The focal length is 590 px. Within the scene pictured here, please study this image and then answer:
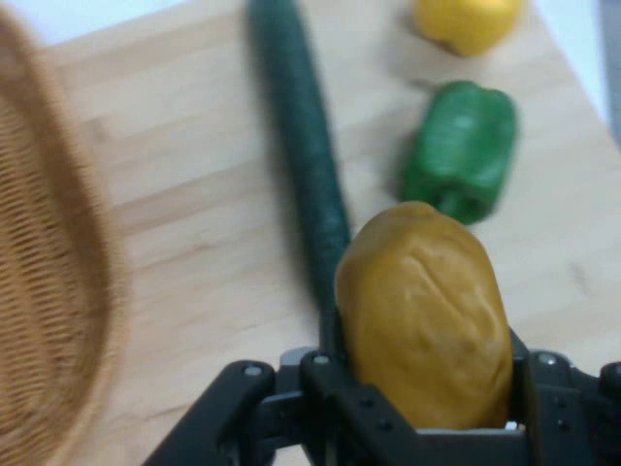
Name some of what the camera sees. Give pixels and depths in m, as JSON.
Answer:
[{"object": "potato", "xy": [421, 315], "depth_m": 0.140}, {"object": "basket", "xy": [49, 282], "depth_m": 0.381}]

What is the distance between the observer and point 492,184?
344mm

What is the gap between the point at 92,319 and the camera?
0.36 metres

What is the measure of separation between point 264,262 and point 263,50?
0.475 ft

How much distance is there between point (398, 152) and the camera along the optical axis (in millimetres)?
412

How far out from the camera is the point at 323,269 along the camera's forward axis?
13.95 inches

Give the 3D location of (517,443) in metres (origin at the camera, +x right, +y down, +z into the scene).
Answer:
(0.038, 0.038, 0.108)

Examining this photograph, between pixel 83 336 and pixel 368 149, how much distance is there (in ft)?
0.74

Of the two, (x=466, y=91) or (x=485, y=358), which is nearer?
(x=485, y=358)

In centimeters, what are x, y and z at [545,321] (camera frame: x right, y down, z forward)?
(15.4, 5.9, 38.8)

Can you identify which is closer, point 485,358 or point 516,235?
point 485,358

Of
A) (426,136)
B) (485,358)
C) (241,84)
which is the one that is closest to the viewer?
(485,358)

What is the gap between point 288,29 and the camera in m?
0.39

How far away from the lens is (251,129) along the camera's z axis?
1.345ft

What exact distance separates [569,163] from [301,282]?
21.1 centimetres

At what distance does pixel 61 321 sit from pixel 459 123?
27.5 cm

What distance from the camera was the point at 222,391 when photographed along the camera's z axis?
0.12 metres

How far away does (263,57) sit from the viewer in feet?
1.32
